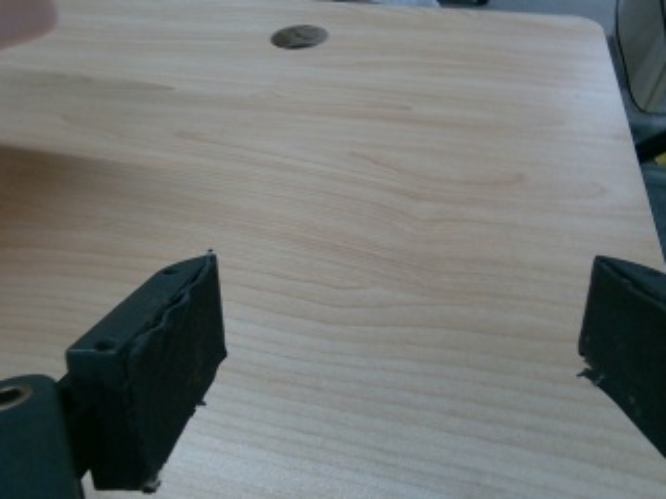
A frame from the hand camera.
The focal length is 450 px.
<question>How far off is the spot at (x=394, y=115) from whoever took this picture? Report lengths in centimetres. Round it. Leave out the unit.</question>
<answer>30</answer>
<question>Assess if the spot at (x=73, y=55) is at a larger distance from the camera than the spot at (x=323, y=331).</question>
<answer>yes</answer>
<question>depth of the spot at (x=463, y=277)
Report lengths in centimetres. Round it. Leave out the unit.</question>
<answer>20</answer>
